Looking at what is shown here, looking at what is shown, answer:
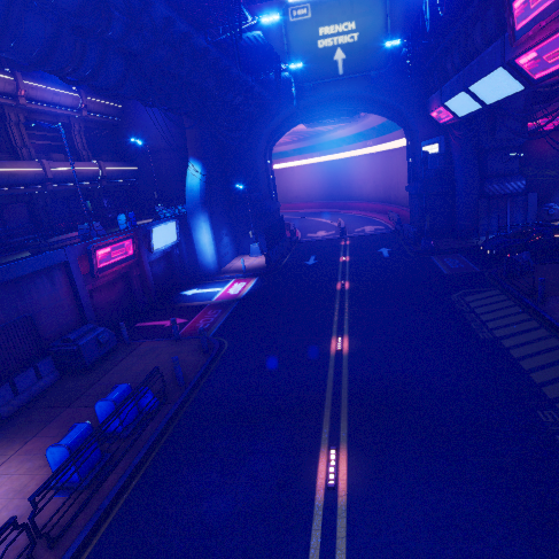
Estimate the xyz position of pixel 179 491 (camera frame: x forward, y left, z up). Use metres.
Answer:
(8.61, 2.27, -4.88)

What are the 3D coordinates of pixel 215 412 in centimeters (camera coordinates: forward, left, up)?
(1133, 193, -405)

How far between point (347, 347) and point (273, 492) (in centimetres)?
677

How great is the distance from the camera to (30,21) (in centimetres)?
975

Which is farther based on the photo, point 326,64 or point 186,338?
point 326,64

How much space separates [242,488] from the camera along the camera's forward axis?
27.5 feet

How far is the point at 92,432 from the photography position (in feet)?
29.2

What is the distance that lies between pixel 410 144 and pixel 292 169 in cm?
3664

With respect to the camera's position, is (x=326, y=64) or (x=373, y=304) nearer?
(x=373, y=304)

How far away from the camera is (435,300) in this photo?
17.0 meters

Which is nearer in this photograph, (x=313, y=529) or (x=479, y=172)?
(x=313, y=529)

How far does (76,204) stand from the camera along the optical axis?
26.2 metres

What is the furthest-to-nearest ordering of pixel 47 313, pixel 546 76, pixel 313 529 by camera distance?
pixel 47 313
pixel 546 76
pixel 313 529

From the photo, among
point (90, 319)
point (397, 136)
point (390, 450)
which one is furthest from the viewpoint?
point (397, 136)

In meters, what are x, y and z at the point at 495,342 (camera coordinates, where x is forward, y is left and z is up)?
(12.47, -7.62, -2.22)

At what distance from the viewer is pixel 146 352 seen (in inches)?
628

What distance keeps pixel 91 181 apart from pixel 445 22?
78.2 ft

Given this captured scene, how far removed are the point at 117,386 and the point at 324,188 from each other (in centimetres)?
5413

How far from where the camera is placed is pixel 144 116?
30081mm

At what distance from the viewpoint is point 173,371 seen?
13933mm

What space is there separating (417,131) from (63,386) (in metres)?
28.7

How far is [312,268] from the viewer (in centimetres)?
2602

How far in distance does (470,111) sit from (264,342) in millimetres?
17861
